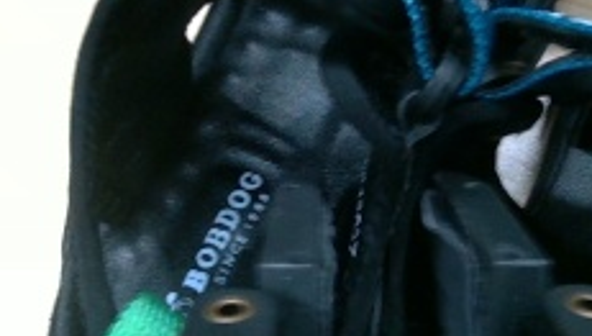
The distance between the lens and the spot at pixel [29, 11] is 19.3 cm.
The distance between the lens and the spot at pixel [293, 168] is 12.5 cm.
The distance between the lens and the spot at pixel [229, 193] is 12.2 cm.
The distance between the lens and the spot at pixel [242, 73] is 14.1 cm.
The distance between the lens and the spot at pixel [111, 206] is 11.9 cm.
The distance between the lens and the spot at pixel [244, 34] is 14.3 cm.
